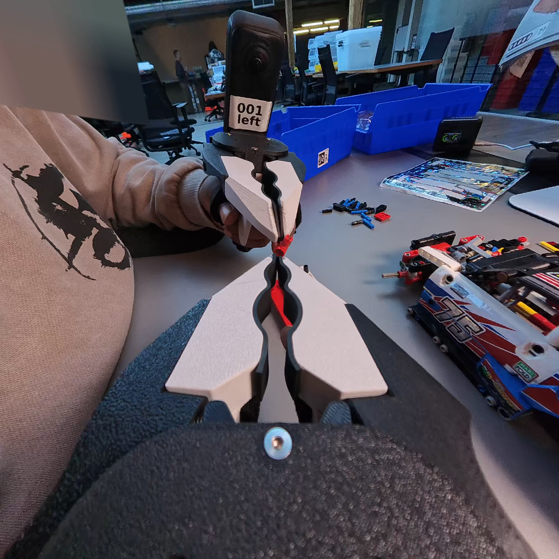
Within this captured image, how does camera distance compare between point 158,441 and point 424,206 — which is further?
point 424,206

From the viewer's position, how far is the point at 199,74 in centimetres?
489.2

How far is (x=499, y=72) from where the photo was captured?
11.431 ft

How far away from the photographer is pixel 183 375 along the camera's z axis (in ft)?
0.220

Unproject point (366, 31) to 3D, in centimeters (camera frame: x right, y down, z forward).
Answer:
(120.9, -345.6, 326.2)

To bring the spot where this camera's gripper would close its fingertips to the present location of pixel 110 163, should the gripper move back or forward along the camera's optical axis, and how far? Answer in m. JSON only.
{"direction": "forward", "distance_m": 0.159}

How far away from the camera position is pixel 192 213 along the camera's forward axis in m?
0.303

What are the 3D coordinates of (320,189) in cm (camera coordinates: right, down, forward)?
(7.8, -17.4, 45.2)

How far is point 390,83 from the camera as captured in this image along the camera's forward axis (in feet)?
12.291

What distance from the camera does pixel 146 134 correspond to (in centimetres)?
257.2

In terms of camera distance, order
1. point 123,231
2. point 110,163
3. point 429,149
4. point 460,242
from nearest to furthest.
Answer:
point 460,242 < point 110,163 < point 123,231 < point 429,149

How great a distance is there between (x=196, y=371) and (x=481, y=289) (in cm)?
19.3

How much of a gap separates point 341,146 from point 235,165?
1.459 feet

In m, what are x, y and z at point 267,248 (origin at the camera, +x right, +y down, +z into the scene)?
(-0.017, -0.043, 0.322)

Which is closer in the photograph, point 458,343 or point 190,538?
point 190,538

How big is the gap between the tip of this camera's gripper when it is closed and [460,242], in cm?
20.8

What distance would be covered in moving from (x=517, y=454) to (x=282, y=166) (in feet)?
0.817

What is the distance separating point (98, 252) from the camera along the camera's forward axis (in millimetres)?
248

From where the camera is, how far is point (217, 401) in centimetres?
6.0

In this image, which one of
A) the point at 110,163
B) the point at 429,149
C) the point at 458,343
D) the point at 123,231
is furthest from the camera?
the point at 429,149

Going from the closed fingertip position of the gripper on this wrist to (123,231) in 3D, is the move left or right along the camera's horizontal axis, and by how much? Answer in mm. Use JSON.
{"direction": "left", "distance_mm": 234}

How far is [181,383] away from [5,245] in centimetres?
19.7

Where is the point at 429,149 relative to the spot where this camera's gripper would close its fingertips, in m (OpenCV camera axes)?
(0.355, -0.294, 0.402)

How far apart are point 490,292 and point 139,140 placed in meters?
5.082

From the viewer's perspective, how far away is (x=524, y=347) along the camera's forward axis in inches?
5.37

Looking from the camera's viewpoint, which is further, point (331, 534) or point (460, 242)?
point (460, 242)
